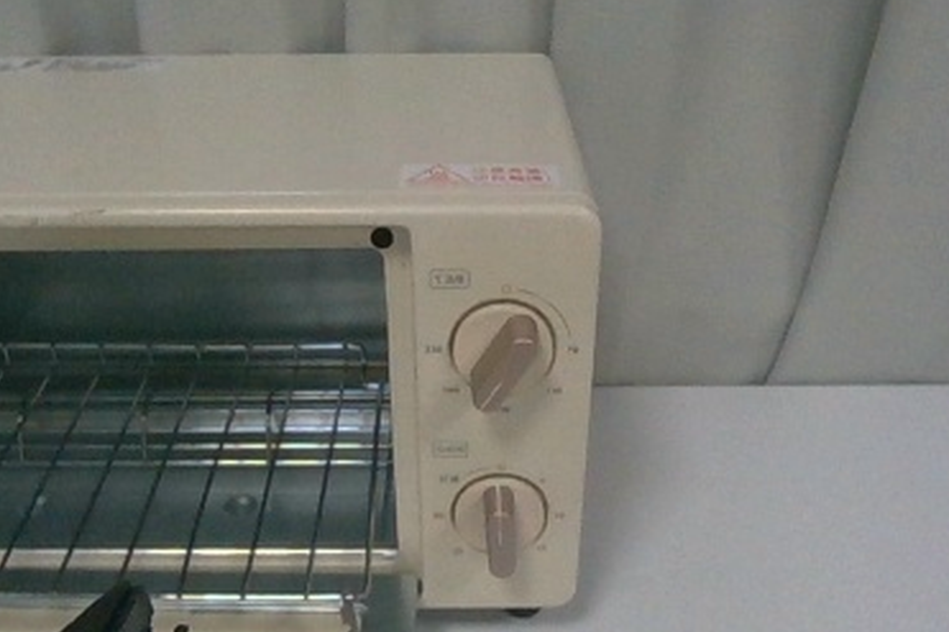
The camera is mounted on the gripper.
- Could you estimate how far the round beige knob at x=500, y=341 is from the camera?
Options: 34.9 cm | 66.0 cm
- 34.9 cm
